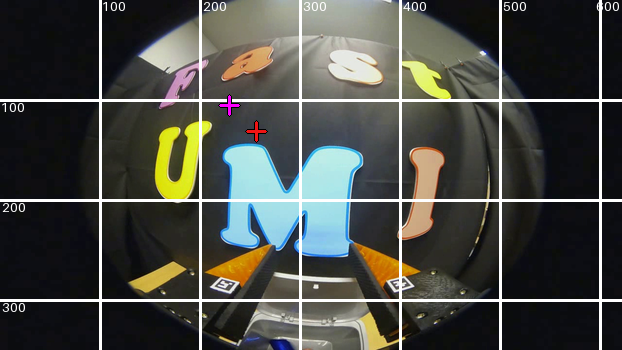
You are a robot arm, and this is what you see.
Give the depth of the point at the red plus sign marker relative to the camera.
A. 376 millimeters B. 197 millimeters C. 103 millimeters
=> A
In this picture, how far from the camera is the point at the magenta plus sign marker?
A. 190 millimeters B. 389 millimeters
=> B
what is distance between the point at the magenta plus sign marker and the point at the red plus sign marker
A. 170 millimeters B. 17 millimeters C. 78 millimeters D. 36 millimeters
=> A
